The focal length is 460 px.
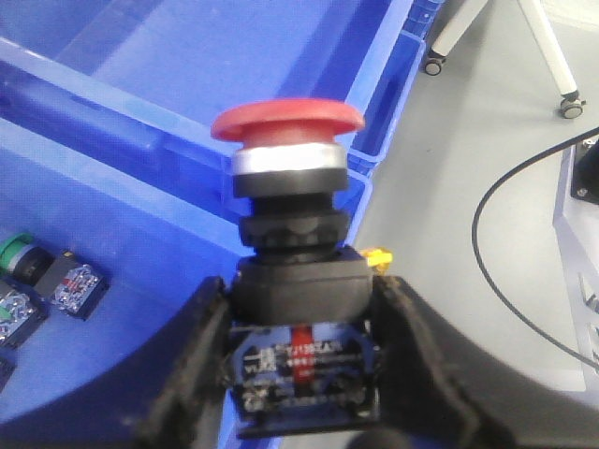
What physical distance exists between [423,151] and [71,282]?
103.6 cm

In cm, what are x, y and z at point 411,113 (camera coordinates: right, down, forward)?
(31.6, -25.7, 131.1)

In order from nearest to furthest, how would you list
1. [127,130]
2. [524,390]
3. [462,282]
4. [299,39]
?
[524,390] < [127,130] < [299,39] < [462,282]

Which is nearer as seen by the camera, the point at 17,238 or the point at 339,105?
the point at 339,105

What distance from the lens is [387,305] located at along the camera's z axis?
10.0 centimetres

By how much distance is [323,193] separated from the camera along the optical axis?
0.107 metres

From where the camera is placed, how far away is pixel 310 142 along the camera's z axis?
101 millimetres

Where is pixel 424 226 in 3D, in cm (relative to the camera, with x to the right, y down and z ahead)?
(29.9, 5.6, 110.7)

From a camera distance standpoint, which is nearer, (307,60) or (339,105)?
(339,105)

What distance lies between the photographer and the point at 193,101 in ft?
1.574

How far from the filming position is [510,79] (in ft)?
4.541

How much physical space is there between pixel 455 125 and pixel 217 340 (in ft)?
4.237

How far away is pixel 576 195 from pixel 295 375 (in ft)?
1.532

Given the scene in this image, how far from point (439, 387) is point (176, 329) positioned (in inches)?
1.90

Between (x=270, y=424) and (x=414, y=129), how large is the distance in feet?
4.065

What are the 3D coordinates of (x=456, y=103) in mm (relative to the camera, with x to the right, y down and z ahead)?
(449, -289, 1329)

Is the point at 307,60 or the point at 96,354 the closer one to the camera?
the point at 96,354

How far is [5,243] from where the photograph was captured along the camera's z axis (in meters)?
0.341

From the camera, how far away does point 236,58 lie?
518mm

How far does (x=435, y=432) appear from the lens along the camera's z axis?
0.253 ft

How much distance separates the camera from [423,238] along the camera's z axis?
42.96 inches

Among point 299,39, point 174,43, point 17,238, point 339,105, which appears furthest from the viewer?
point 299,39

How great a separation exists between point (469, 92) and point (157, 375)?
1.427 m
